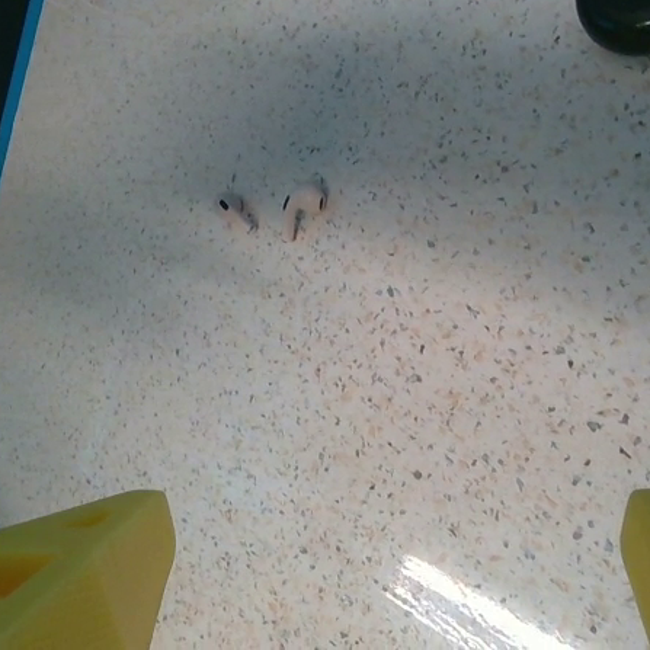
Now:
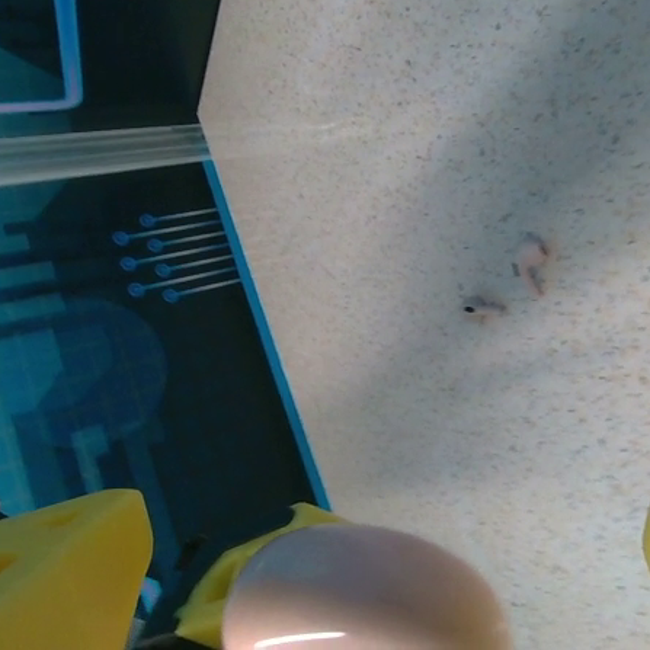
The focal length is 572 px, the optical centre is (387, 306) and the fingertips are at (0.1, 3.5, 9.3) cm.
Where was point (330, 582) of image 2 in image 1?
out of view
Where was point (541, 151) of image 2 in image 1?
[383, 117]
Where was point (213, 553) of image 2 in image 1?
out of view
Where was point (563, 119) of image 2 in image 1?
[419, 106]
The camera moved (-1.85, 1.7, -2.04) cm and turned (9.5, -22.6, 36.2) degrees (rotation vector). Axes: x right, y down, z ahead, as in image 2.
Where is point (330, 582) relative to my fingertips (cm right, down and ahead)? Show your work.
Match in image 1: out of view, so can't triangulate
Estimated depth ≈ 8.4 cm
Right of the camera = (x − centre x) × depth ÷ focal length = (330 − 387) × 8.4 ÷ 572 = -0.8 cm
Down from the camera = (y − centre y) × depth ÷ focal length = (582 − 306) × 8.4 ÷ 572 = 4.1 cm
From the fingertips = (right, down, depth) − fingertips = (-0.8, 4.1, 8.4) − (0.1, 3.5, 9.3) = (-0.9, 0.6, -0.9) cm
Between the fingers? yes
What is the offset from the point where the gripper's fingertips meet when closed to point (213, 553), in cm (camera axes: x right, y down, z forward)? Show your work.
Match in image 1: out of view, so can't triangulate
Estimated depth ≈ 14.7 cm
Right of the camera = (x − centre x) × depth ÷ focal length = (213 − 387) × 14.7 ÷ 572 = -4.5 cm
Down from the camera = (y − centre y) × depth ÷ focal length = (553 − 306) × 14.7 ÷ 572 = 6.3 cm
From the fingertips = (right, down, depth) − fingertips = (-4.5, 6.3, 14.7) − (0.1, 3.5, 9.3) = (-4.6, 2.8, 5.4) cm
Between the fingers? no
